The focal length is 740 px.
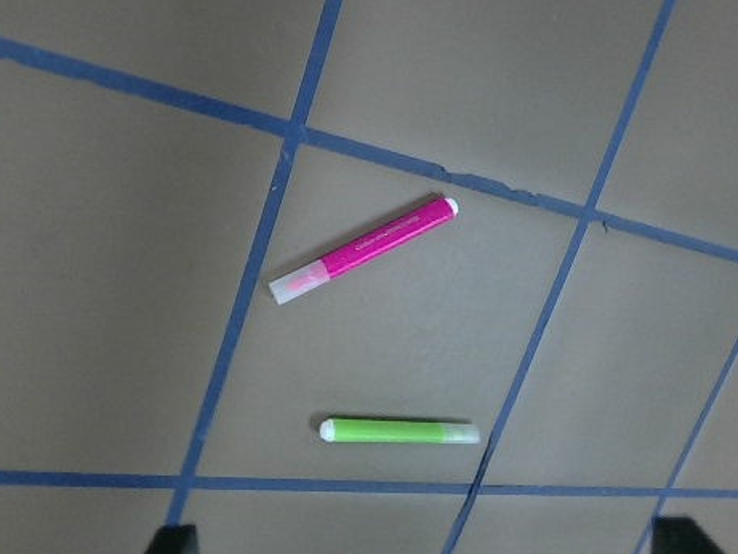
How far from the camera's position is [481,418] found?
1.893ft

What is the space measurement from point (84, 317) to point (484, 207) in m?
0.26

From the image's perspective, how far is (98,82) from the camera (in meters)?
0.38

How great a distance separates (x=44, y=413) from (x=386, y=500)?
260 millimetres

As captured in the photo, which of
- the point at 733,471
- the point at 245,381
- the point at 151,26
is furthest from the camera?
the point at 733,471

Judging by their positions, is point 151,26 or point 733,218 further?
point 733,218

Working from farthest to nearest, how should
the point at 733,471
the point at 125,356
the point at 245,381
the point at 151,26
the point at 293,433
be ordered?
the point at 733,471 > the point at 293,433 > the point at 245,381 > the point at 125,356 > the point at 151,26

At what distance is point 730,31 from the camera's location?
53.9cm

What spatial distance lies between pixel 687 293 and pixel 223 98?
42.5 centimetres

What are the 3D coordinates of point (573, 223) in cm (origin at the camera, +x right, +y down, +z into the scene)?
(14.9, -3.9, 54.3)

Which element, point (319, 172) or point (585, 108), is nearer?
point (319, 172)

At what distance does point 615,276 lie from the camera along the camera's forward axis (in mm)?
581

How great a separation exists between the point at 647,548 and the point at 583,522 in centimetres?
10.9

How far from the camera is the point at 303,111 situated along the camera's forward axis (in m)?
0.43

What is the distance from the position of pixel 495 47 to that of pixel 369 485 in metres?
0.32

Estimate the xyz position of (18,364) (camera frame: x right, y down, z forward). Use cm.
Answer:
(-19.4, 4.8, 41.2)

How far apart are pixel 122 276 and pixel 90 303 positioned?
23 millimetres

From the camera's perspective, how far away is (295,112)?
0.42 metres

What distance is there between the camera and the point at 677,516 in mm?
740

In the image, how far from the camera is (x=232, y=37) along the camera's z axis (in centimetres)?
39.5

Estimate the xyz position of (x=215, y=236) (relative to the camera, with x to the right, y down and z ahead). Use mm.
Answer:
(-89, -24, 432)

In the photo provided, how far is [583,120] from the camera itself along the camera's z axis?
513mm
